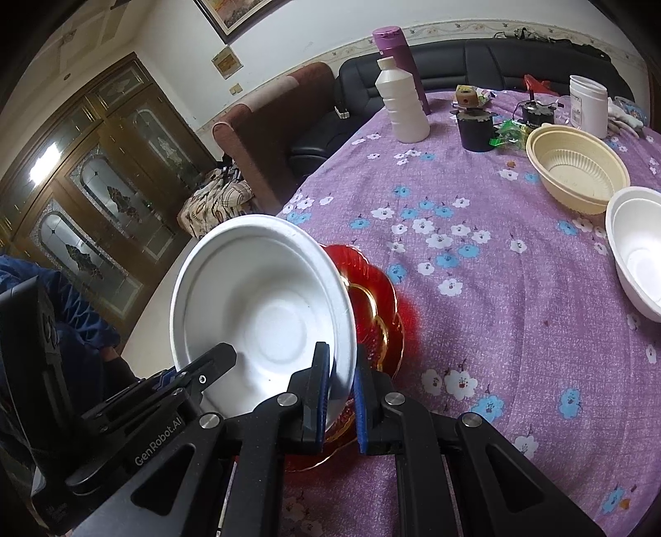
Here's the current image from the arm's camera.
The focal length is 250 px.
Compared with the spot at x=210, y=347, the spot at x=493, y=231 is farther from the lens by 6.0 centimeters.
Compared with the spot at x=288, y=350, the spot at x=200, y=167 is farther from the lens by 258.7 centimeters.
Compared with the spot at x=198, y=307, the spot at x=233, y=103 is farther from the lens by 183.0 centimeters.
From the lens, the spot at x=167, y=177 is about 240.0 centimeters away.
